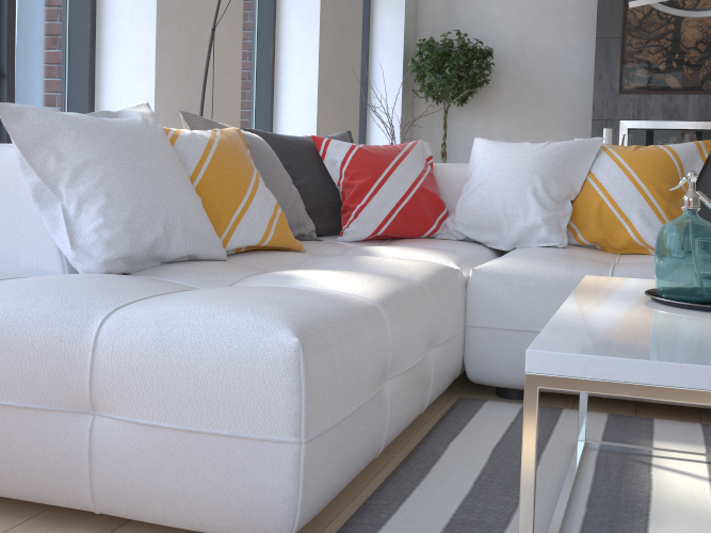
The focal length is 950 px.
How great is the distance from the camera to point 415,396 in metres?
2.30

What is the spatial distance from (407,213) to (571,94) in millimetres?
5837

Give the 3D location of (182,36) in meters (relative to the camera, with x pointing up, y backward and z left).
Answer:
(1.19, -4.82, 0.89)

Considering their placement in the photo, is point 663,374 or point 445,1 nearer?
point 663,374

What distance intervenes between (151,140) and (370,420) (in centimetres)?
99

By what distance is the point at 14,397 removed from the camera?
176cm

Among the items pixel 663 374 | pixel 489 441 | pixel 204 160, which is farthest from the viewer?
pixel 204 160

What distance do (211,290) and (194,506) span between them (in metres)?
0.46

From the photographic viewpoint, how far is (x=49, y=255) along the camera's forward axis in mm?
2327

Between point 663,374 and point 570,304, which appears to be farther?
point 570,304

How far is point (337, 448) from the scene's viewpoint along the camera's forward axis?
5.70 ft

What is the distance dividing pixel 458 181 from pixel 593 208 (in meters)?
0.62

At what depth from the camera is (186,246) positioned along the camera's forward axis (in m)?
2.42

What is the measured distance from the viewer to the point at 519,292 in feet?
9.20

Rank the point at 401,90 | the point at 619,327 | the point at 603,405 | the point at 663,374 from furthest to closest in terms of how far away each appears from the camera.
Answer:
1. the point at 401,90
2. the point at 603,405
3. the point at 619,327
4. the point at 663,374

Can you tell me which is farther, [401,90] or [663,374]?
[401,90]

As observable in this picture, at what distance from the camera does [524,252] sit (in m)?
3.20

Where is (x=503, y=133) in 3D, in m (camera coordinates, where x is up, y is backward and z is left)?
(1.28, -9.10, -1.43)

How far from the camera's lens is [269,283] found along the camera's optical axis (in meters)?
2.18

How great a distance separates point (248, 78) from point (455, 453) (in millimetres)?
4871

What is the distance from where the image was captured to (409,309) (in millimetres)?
2234

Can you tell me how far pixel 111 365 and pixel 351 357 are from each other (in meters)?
0.44

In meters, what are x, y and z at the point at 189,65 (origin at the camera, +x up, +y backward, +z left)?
(1.06, -4.91, 0.87)
